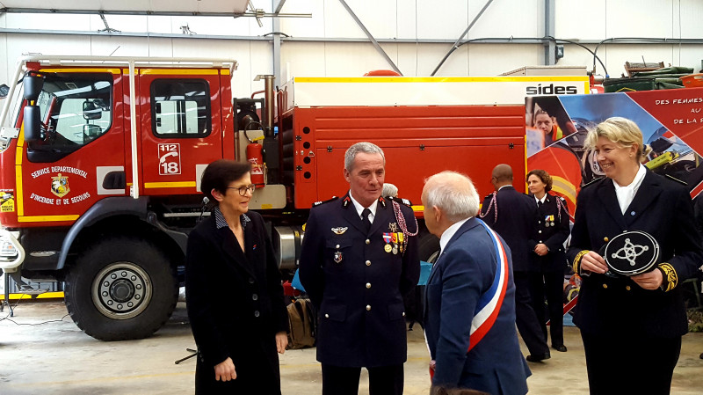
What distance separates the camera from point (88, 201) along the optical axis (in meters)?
7.85

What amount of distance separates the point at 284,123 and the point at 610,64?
954 centimetres

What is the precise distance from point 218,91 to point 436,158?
8.07 feet

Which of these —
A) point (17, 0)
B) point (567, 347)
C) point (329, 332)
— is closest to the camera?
point (329, 332)

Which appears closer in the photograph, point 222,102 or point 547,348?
point 547,348

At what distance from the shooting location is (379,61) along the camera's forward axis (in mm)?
14750

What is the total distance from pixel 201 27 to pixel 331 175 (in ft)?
23.5

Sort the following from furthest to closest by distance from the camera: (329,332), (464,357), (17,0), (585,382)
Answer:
(17,0)
(585,382)
(329,332)
(464,357)

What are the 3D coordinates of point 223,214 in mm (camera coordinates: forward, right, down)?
(3631, -615, 80)

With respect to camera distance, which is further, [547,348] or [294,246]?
[294,246]

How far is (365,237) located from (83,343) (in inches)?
208

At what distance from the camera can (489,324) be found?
2.86 metres

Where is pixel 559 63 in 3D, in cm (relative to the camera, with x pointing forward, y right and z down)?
(1512, 416, -268)

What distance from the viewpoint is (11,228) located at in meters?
7.89

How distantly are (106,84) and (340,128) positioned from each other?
8.14 feet

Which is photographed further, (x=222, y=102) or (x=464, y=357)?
(x=222, y=102)

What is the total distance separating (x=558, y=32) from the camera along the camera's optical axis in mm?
15438

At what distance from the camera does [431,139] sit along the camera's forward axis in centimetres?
823

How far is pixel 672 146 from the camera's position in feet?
25.6

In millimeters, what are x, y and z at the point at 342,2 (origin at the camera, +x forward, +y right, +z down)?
(14500, -177, -3747)

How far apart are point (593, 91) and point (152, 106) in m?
5.02

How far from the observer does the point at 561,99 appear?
8.10m

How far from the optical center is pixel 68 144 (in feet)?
25.5
